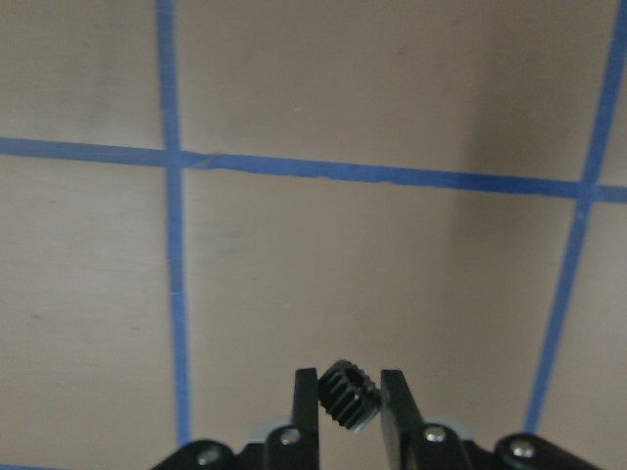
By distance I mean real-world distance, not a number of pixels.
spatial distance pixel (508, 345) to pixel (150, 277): 234 mm
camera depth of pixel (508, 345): 296 mm
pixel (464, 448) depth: 104 mm
